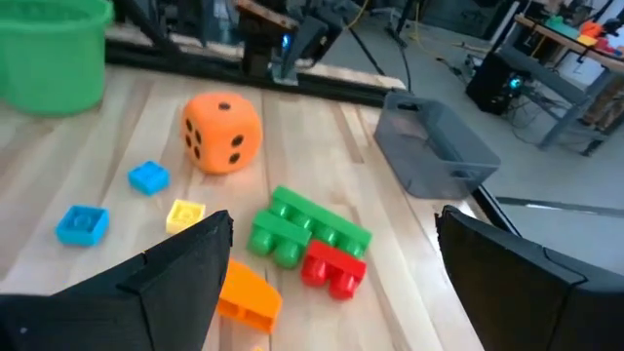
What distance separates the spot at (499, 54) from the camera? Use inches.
124.8
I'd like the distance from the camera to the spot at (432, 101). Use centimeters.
61.1
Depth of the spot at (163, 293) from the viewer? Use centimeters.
6.5
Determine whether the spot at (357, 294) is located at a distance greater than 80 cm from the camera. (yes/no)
no
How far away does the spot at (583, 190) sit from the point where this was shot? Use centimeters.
258.9
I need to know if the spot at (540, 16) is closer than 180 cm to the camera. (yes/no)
no
